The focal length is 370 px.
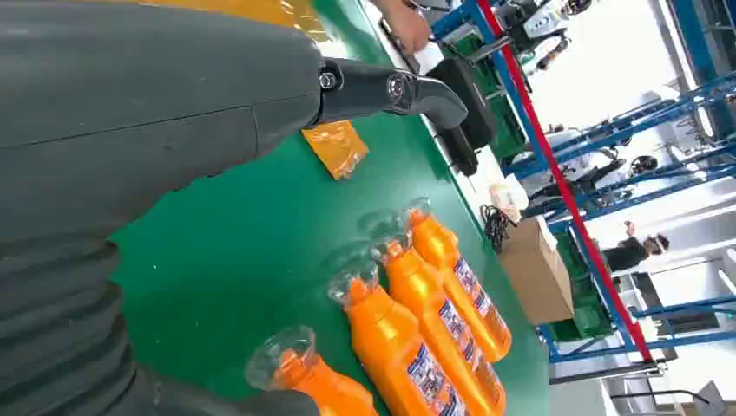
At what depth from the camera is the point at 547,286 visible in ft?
2.85

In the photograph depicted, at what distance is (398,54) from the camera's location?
88.0cm

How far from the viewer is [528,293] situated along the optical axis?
0.88 metres

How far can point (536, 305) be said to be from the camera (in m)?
0.89

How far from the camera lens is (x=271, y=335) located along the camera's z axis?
0.31 meters

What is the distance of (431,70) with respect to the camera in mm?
915
